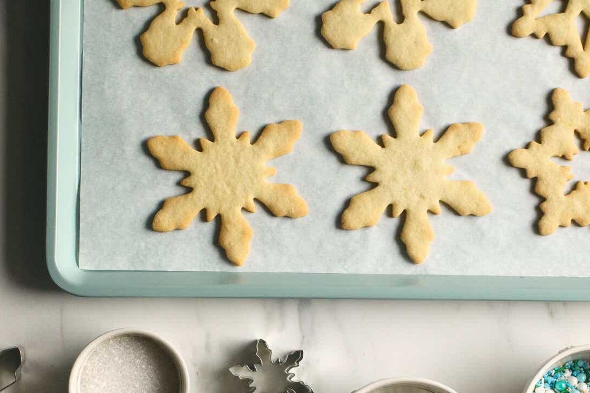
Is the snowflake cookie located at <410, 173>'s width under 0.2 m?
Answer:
Yep.
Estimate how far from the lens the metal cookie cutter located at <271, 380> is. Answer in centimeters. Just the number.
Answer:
54.0
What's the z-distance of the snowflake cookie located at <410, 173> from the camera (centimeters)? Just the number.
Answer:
54.2
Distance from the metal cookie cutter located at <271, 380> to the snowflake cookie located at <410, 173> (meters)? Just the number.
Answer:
0.149
